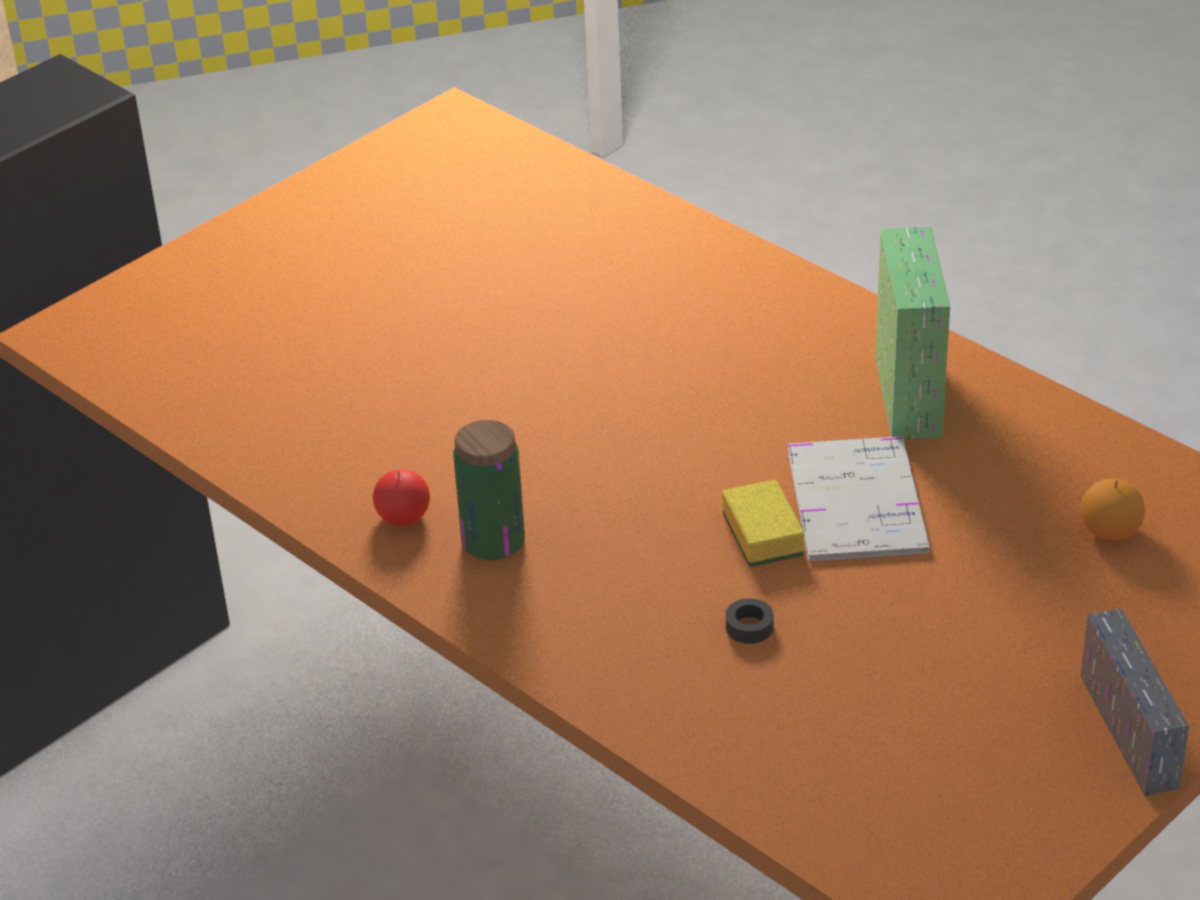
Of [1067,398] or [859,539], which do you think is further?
[1067,398]

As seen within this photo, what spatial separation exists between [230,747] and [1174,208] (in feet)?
7.169

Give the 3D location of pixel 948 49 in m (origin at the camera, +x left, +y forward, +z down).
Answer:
(-0.749, 5.354, -0.861)

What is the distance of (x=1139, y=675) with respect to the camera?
2.505 m

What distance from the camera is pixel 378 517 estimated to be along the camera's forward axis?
288.2 cm

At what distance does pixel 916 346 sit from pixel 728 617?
412 millimetres

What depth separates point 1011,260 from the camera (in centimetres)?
473.4

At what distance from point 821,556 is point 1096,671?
35.8 cm

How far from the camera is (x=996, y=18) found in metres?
5.450

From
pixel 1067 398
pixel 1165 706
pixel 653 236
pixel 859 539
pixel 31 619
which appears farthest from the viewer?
pixel 31 619

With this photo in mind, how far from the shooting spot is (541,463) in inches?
116.03

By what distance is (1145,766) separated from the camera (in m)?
2.483

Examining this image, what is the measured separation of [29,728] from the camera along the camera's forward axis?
12.384 ft

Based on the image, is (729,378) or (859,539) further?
(729,378)

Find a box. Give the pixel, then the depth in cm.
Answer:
(1134, 702), 248.3 cm

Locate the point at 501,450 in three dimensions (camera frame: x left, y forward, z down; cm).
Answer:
(10.8, 272.4, 0.1)

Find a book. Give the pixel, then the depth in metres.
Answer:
(857, 499), 2.860 metres

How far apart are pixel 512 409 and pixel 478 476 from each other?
310mm

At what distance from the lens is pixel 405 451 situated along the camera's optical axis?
9.759ft
